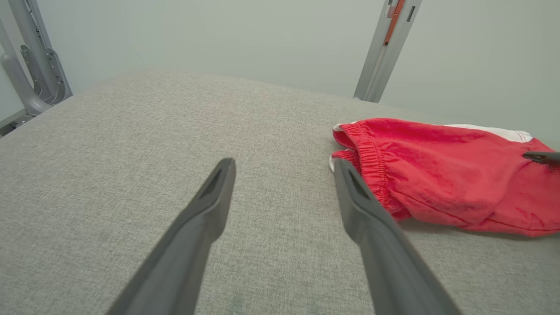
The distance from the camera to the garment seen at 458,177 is 20.6cm.
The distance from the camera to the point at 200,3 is 64.2cm.
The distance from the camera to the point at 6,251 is 16.5cm.
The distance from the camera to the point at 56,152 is 24.3cm.
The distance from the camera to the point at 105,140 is 26.1cm.
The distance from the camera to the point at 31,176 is 21.6cm.
